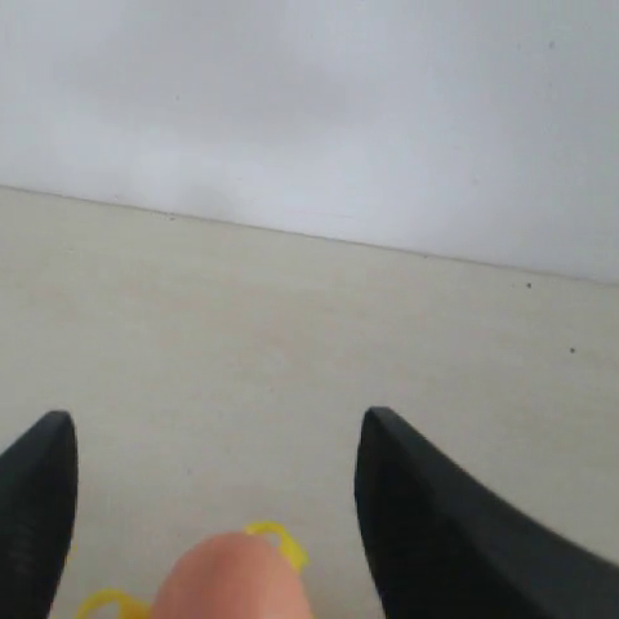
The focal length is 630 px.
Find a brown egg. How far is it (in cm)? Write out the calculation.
Pixel: (231, 577)
Edge pixels: (168, 575), (297, 575)
Apparent size = 297 - 168 = 129 px
Real size: about 3.2 cm
Distance from the camera = focal length * real size / apparent size = 630 * 3.2 / 129 = 15.6 cm
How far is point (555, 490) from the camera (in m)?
0.229
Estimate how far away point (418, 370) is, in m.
0.281
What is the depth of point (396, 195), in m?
0.333
